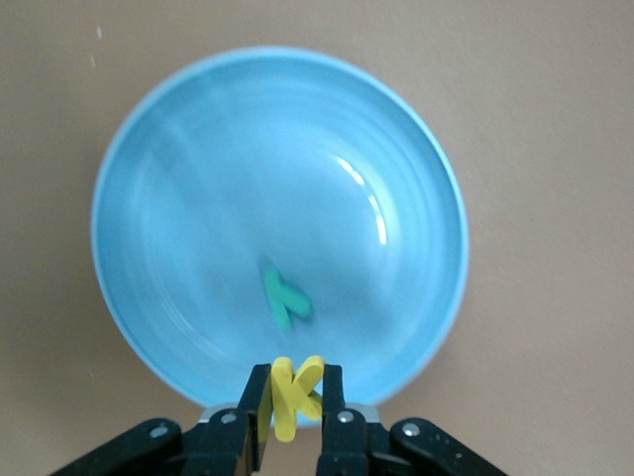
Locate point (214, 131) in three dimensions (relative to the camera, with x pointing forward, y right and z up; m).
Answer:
(0.205, -0.057, 0.059)

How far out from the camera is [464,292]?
0.721ft

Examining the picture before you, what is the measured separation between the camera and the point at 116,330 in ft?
0.80

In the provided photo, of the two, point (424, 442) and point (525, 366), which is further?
point (525, 366)

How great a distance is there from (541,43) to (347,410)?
0.20m

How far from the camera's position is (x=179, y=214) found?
21.7 centimetres

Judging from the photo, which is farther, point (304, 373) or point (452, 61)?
point (452, 61)

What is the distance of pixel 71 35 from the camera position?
212 mm

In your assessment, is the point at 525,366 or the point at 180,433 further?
the point at 525,366

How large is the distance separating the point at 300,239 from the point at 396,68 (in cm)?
10.4

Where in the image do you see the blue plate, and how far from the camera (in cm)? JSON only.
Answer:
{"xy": [198, 178], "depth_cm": 21.3}

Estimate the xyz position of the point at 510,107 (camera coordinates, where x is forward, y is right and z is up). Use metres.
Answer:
(0.200, 0.100, 0.071)

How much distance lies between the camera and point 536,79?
196mm

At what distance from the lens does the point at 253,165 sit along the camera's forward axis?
0.688ft

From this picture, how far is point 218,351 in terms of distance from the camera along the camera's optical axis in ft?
0.75

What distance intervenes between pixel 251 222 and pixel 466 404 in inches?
6.64

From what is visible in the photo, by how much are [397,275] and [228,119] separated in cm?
12.4

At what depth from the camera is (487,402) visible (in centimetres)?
23.0
